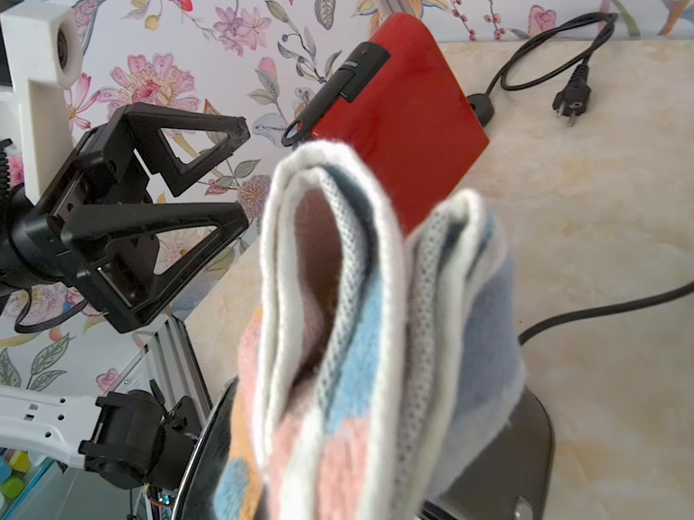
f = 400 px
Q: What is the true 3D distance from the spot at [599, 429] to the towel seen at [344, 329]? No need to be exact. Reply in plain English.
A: Roughly 35 cm in a straight line.
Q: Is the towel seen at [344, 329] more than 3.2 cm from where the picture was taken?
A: yep
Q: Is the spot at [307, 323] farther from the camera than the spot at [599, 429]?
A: nope
